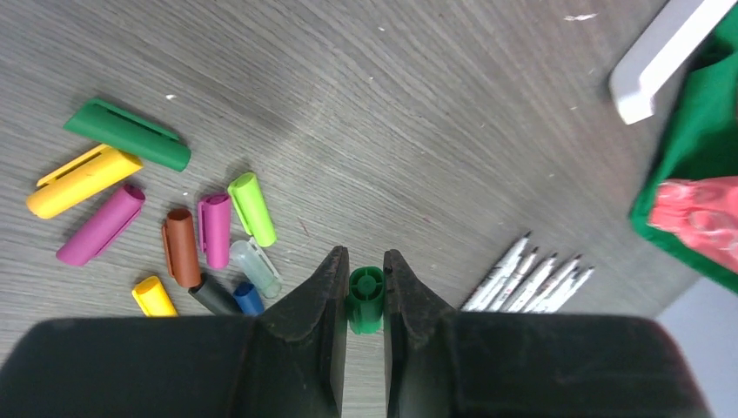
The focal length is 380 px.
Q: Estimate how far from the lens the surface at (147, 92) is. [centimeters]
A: 14.4 cm.
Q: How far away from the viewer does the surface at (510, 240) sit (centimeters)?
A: 31.4 cm.
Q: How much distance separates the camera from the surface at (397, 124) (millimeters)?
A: 202 mm.
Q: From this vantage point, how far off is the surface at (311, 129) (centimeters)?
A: 18.2 cm.
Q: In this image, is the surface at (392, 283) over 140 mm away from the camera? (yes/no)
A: No.
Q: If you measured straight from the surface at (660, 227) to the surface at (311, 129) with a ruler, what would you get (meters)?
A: 0.391 m.
